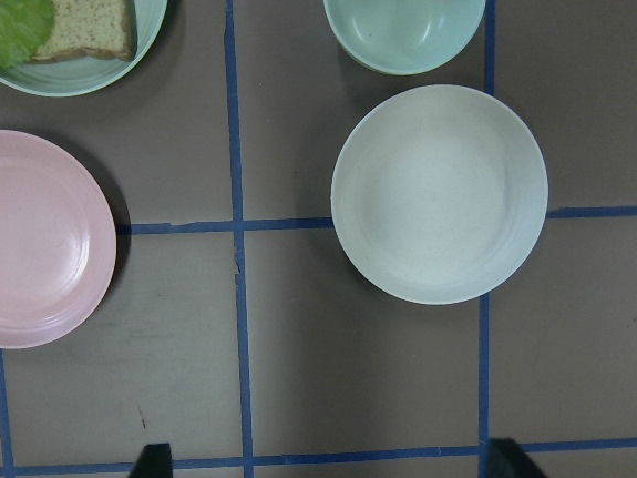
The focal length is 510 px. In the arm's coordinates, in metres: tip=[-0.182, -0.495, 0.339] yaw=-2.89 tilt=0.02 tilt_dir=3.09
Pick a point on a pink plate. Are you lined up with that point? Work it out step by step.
Pink plate: at (22, 227)
Spot straight below the gripper: (292, 287)
Offset right in the picture ≈ -0.258 m
Offset up in the picture ≈ 0.062 m
Picture right, in the arm's axes = (cos(yaw), sin(yaw)) = (cos(-2.89), sin(-2.89)) = (-0.969, -0.249)
Picture up, in the arm's axes = (-sin(yaw), cos(yaw)) = (0.249, -0.969)
Move = offset right × picture right + offset up × picture up = -0.258 × (-0.969, -0.249) + 0.062 × (0.249, -0.969) = (0.265, 0.004) m
New position = tip + move = (-0.182, -0.495) + (0.265, 0.004) = (0.083, -0.491) m
Length of the move = √(0.265² + 0.004²) = 0.265 m
Lined up (within 0.02 m)? 0.265 ≥ 0.02, so no
